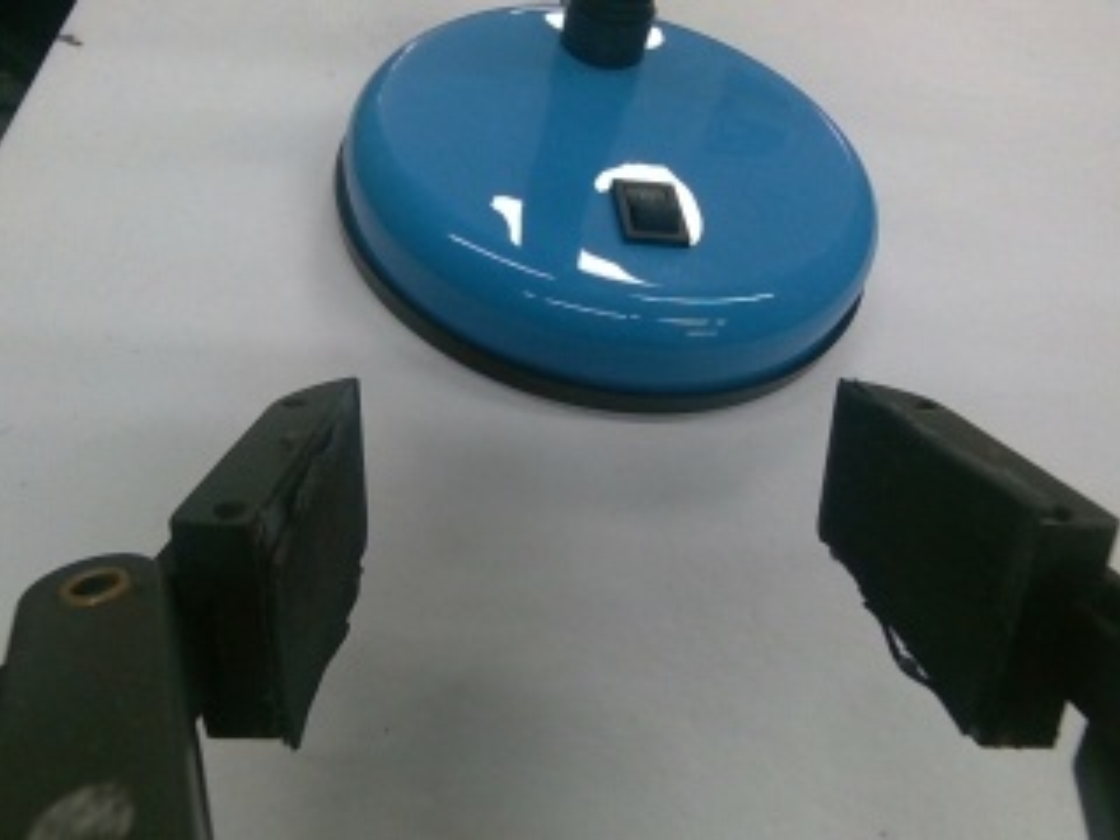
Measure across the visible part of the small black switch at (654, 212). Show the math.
Physical span ≈ 1.6 cm
Endpoints: (619, 209), (685, 215)
Span in pixels = √((685 - 619)² + (215 - 209)²) = 66 px
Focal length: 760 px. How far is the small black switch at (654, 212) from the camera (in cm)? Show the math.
Distance = focal length · physical span / span in pixels = 760 · 1.6 / 66 = 18.4 cm
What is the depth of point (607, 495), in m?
0.155
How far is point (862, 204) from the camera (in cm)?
19.0
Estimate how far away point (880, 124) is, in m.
0.262
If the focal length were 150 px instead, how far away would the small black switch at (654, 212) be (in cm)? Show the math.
Distance = focal length · physical span / span in pixels = 150 · 1.6 / 66 = 3.6 cm
